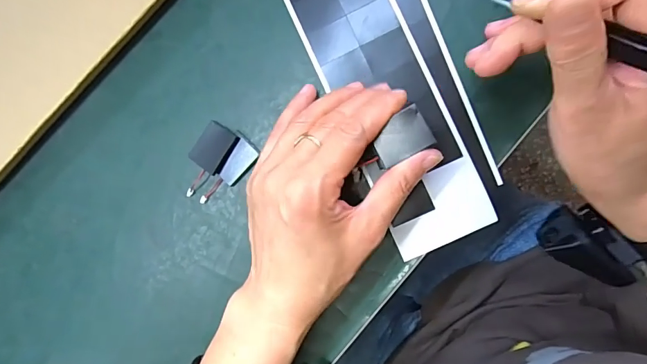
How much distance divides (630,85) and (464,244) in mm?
248

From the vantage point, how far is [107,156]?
0.303 metres

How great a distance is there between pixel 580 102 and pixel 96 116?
11.99 inches

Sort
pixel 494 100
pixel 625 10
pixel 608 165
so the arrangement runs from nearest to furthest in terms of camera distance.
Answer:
pixel 625 10, pixel 608 165, pixel 494 100

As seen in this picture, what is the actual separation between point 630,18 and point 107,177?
317mm

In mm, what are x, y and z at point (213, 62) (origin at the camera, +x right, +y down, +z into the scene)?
(-77, -84, 293)

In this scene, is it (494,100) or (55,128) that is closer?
(494,100)

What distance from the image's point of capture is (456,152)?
27.0 cm

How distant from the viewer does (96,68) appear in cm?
29.6

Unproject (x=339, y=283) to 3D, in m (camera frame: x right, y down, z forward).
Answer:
(0.009, 0.057, 0.236)

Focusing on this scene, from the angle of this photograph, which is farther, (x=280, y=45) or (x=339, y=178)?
(x=280, y=45)

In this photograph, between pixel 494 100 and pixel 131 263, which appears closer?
pixel 494 100

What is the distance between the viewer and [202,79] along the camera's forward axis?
0.294 metres

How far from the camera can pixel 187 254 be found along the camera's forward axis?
0.969 feet

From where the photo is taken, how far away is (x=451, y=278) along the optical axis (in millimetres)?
405

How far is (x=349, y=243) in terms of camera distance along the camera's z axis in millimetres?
229

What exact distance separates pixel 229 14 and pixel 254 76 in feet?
0.154

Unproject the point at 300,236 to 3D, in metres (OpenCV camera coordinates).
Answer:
(-0.012, 0.028, 0.217)

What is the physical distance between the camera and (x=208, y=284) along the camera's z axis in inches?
11.55

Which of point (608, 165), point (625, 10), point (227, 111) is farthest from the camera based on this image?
point (227, 111)

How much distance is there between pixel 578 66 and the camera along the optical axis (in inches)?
6.99

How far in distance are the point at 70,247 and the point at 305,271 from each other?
7.61 inches

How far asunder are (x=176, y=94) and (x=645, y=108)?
274 millimetres
